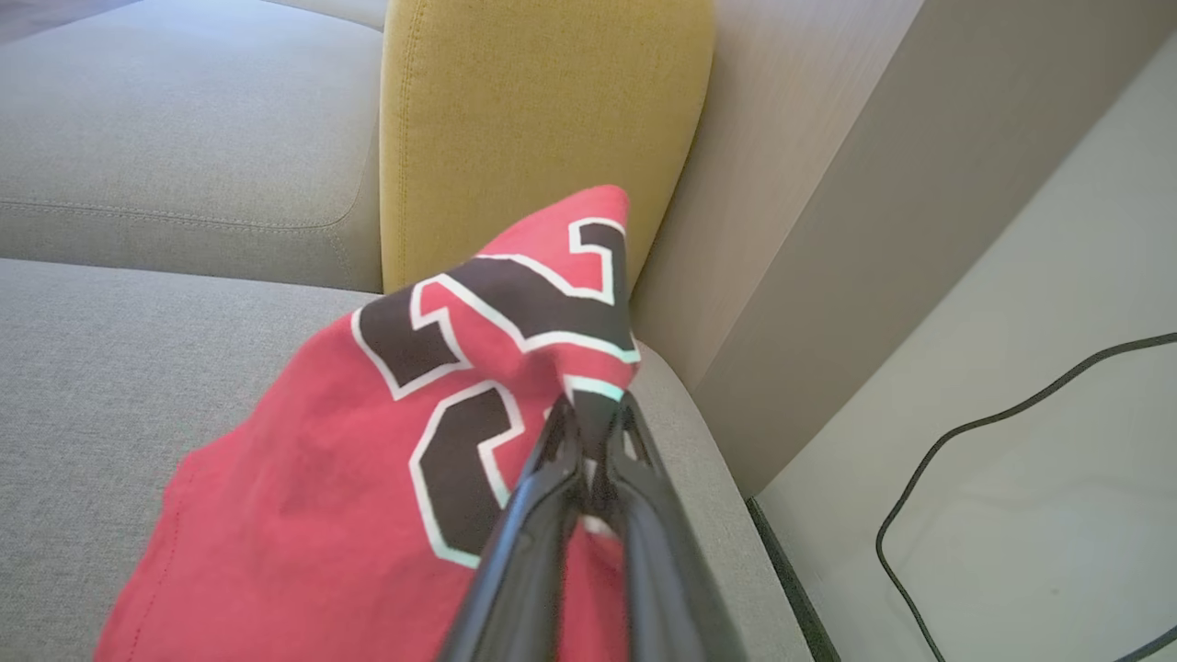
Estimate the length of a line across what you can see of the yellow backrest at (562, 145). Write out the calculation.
True size ~ 30.5 cm
Edge pixels: (380, 145), (689, 145)
Size in pixels = 689 - 380 = 309 px
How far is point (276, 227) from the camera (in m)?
0.495
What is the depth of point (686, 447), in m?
0.389
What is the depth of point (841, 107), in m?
0.323
